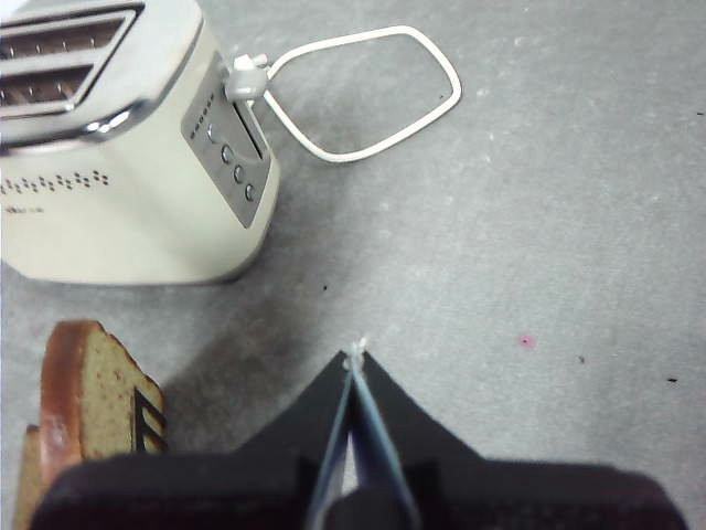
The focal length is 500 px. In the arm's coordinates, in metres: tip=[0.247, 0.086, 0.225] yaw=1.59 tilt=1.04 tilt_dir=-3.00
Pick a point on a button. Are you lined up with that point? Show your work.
Button: at (226, 154)
Spot straight below the gripper: (433, 524)
Gap right in the image: about -0.124 m
Gap up in the image: about 0.230 m
Image right, in the arm's axes = (cos(yaw), sin(yaw)) = (cos(1.59), sin(1.59)) = (-0.019, 1.000)
Image up, in the arm's axes = (-sin(yaw), cos(yaw)) = (-1.000, -0.019)
Move = gap right * image right + gap up * image up = -0.124 * (-0.019, 1.000) + 0.230 * (-1.000, -0.019) = (-0.228, -0.128) m
Target = tip + move = (0.247, 0.086) + (-0.228, -0.128) = (0.019, -0.042) m
Length of the move = sqrt((-0.228)^2 + (-0.128)^2) = 0.261 m
Lined up (within 0.02 m)? 0.261 >= 0.02, so no
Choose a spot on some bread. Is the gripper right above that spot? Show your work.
Bread: at (102, 405)
Spot straight below the gripper: (433, 524)
Gap right in the image: about -0.164 m
Gap up in the image: about 0.042 m
Image right, in the arm's axes = (cos(yaw), sin(yaw)) = (cos(1.59), sin(1.59)) = (-0.019, 1.000)
Image up, in the arm's axes = (-sin(yaw), cos(yaw)) = (-1.000, -0.019)
Move = gap right * image right + gap up * image up = -0.164 * (-0.019, 1.000) + 0.042 * (-1.000, -0.019) = (-0.039, -0.165) m
Target = tip + move = (0.247, 0.086) + (-0.039, -0.165) = (0.208, -0.079) m
Length of the move = sqrt((-0.039)^2 + (-0.165)^2) = 0.170 m
Lined up (within 0.02 m)? 0.170 >= 0.02, so no
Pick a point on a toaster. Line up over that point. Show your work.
Toaster: at (140, 179)
Spot straight below the gripper: (433, 524)
Gap right in the image: about -0.158 m
Gap up in the image: about 0.175 m
Image right, in the arm's axes = (cos(yaw), sin(yaw)) = (cos(1.59), sin(1.59)) = (-0.019, 1.000)
Image up, in the arm's axes = (-sin(yaw), cos(yaw)) = (-1.000, -0.019)
Move = gap right * image right + gap up * image up = -0.158 * (-0.019, 1.000) + 0.175 * (-1.000, -0.019) = (-0.172, -0.161) m
Target = tip + move = (0.247, 0.086) + (-0.172, -0.161) = (0.075, -0.075) m
Length of the move = sqrt((-0.172)^2 + (-0.161)^2) = 0.236 m
Lined up before the move (within 0.02 m)? 0.236 >= 0.02, so no
